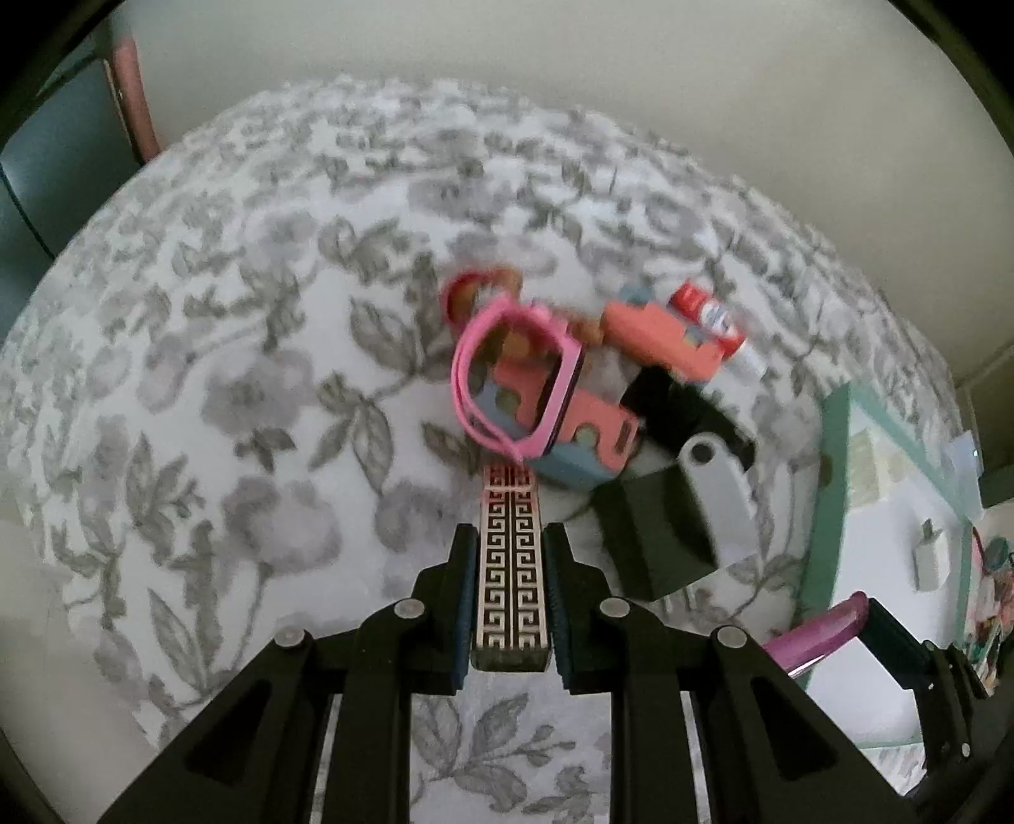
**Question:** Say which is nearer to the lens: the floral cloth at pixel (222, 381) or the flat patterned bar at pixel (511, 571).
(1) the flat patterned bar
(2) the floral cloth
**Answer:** (1) the flat patterned bar

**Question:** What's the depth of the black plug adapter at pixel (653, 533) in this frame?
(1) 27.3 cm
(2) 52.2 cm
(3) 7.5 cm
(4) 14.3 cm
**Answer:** (4) 14.3 cm

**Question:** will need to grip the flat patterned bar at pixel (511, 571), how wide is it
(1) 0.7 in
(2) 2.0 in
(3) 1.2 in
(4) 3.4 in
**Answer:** (1) 0.7 in

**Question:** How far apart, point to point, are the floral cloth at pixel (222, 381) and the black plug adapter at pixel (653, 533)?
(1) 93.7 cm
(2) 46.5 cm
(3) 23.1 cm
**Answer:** (3) 23.1 cm

